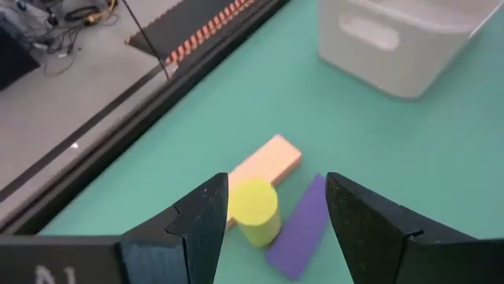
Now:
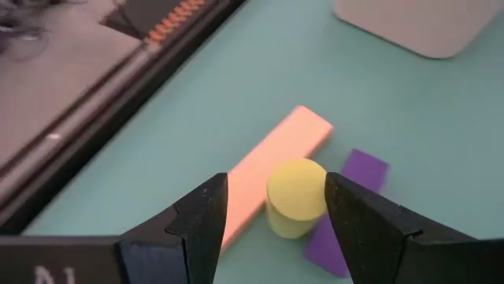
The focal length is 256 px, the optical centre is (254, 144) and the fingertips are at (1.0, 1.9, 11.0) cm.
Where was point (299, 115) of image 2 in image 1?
[273, 143]
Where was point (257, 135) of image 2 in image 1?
[241, 155]
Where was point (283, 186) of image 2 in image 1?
[246, 204]
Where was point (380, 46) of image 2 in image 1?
[355, 86]
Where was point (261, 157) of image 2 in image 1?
[240, 175]
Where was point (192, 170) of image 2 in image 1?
[183, 183]
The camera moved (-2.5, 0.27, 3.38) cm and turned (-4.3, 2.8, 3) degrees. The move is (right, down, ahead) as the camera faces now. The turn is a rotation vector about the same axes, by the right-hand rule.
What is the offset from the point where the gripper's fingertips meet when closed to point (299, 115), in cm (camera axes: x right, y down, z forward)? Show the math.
Match in image 1: (273, 143)
Lens distortion: small
With the camera's turn undone = (273, 143) rotated by (4.3, -2.8, -3) degrees = (260, 123)
Parallax in x = 260 - 299 = -39 px
Pixels from centre = 260 - 254 = 6 px
Depth = (focal length * move right - pixels from centre * move ahead) / parallax = (256 * (-2.5) - 6 * 3.38) / (-39) = (-640 - 20.28) / (-39) = -660.28 / (-39) = 16.9 cm
Right of the camera = (x - centre x) * depth / focal length = (299 - 254) * 16.9 / 256 = 3.0 cm
Down from the camera = (y - centre y) * depth / focal length = (115 - 144) * 16.9 / 256 = -1.9 cm
From the fingertips = (right, down, depth) - fingertips = (3.0, -1.9, 16.9) - (1.0, 1.9, 11.0) = (2.0, -3.8, 5.9) cm
If I closed now, would that point be between the fingertips? no
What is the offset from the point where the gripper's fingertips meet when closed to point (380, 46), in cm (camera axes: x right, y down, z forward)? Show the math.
Match in image 1: (355, 86)
Lens distortion: small
With the camera's turn undone = (355, 86) rotated by (4.3, -2.8, -3) degrees = (339, 62)
Parallax in x = 339 - 380 = -41 px
Pixels from centre = 339 - 254 = 85 px
Depth = (focal length * move right - pixels from centre * move ahead) / parallax = (256 * (-2.5) - 85 * 3.38) / (-41) = (-640 - 287.3) / (-41) = -927.3 / (-41) = 22.6 cm
Right of the camera ~ 11.3 cm
Down from the camera ~ -8.7 cm
From the fingertips = (right, down, depth) - fingertips = (11.3, -8.7, 22.6) - (1.0, 1.9, 11.0) = (10.3, -10.6, 11.6) cm
If I closed now, would that point be between the fingertips? no
